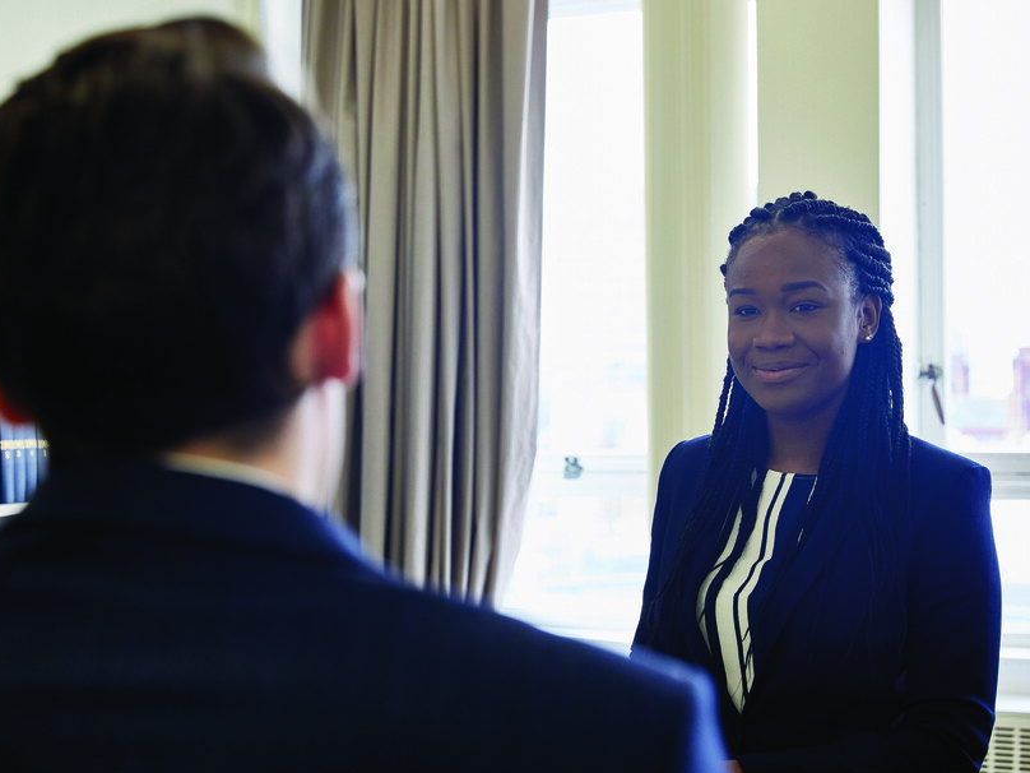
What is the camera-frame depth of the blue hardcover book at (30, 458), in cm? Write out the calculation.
Edge pixels: (29, 425), (33, 495)
Actual span across the view ~ 16.6 cm
Span in the image = sqrt((33 - 29)**2 + (495 - 425)**2) = 70 px
Focal length ~ 1060 px
Depth = focal length * actual span / span in the image = 1060 * 16.6 / 70 = 251.4 cm
